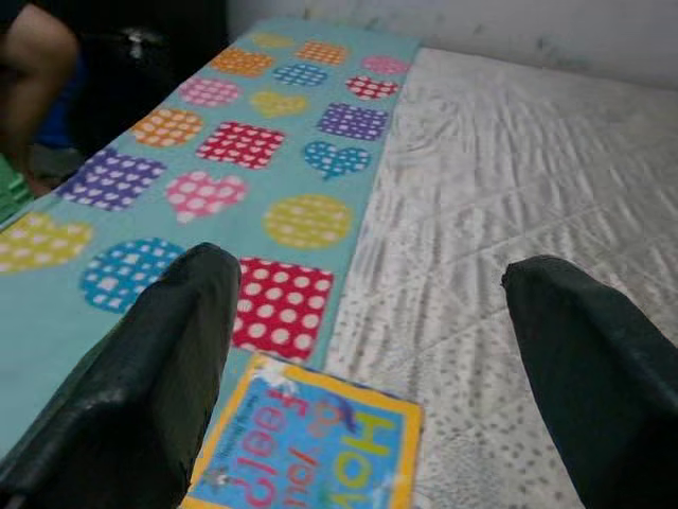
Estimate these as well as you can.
### I'm trying to figure out if pixel [145, 348] or pixel [259, 349] is closer to the camera. Which?
pixel [145, 348]

### Depth order question: does pixel [277, 47] come after pixel [410, 351] going away from the camera?
yes

### Compare the depth of pixel [335, 407] and pixel [108, 165]; which is closer to the camera?
pixel [335, 407]

### How far is pixel [395, 209] from me, looking through this camera? Measure in centimeters. Digits only.
66.4

### How far is pixel [335, 407] from pixel [277, 47]? Measure in centimeters. Digits only.
96.5

